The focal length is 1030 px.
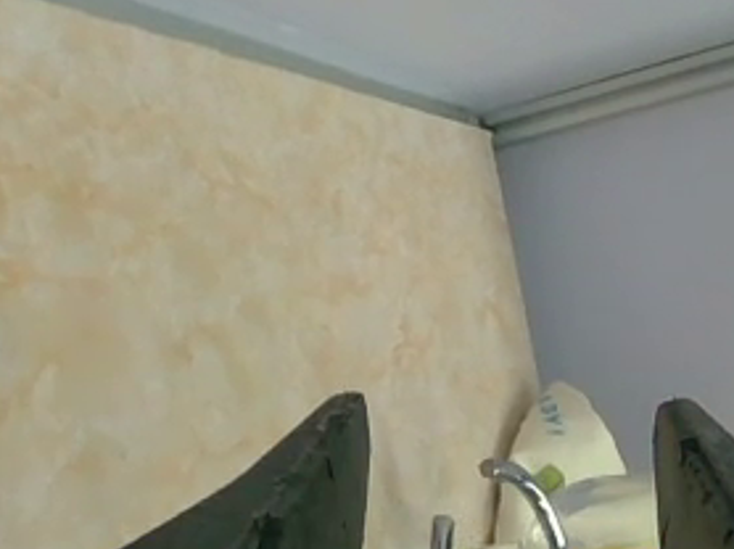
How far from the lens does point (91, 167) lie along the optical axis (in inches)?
18.23

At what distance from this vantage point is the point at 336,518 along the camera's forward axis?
0.122 metres

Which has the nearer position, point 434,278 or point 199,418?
point 199,418

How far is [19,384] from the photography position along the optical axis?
40.5 cm

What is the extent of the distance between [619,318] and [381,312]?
1.054 ft

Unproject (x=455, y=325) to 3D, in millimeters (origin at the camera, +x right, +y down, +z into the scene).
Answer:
(65, 37, 743)

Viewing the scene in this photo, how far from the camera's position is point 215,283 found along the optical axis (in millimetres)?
518

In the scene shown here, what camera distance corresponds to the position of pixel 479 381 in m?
0.755

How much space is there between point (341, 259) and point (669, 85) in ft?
1.241

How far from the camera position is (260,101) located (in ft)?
1.924

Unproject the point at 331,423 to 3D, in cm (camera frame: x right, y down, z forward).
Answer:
(-0.4, 1.9, 13.3)

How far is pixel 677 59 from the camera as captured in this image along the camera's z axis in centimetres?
83.4

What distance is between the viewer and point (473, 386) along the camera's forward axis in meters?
0.748

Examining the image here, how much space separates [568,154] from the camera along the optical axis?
91.5cm

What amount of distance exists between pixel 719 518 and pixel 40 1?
423mm

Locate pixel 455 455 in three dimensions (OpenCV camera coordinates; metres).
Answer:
(0.061, 0.123, 0.700)

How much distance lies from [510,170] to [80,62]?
537 millimetres

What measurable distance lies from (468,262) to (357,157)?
0.158 meters

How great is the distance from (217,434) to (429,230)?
0.285 m
